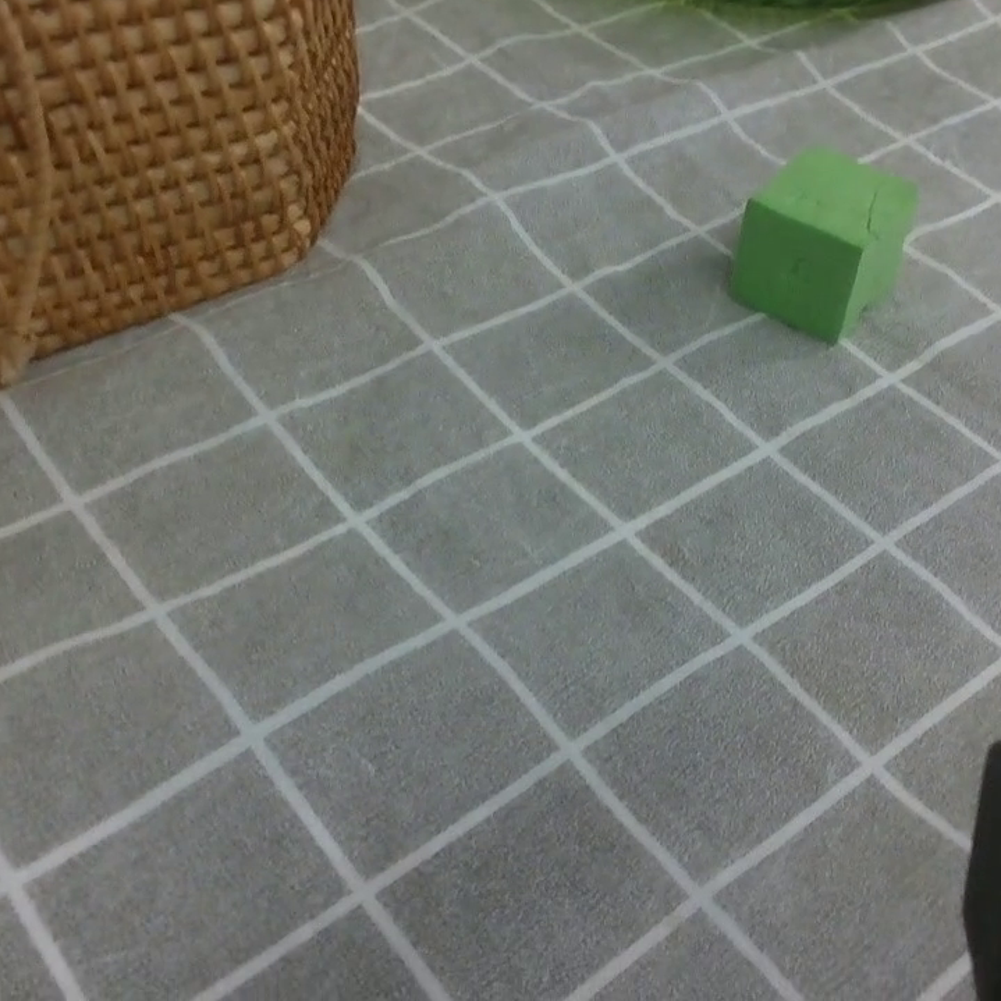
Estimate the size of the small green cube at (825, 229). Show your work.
True size ≈ 4.8 cm
Endpoints: (788, 326), (852, 161)
Size in pixels = √((852 − 788)² + (326 − 161)²) = 177 px
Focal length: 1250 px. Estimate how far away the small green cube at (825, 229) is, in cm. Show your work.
Distance = focal length × true size ÷ size in pixels = 1250 × 4.8 ÷ 177 = 33.9 cm
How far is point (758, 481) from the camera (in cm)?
31.6
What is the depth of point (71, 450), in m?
0.297
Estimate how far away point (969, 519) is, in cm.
31.4
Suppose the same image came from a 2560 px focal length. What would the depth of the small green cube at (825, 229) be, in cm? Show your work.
Distance = focal length × true size ÷ size in pixels = 2560 × 4.8 ÷ 177 = 69.4 cm
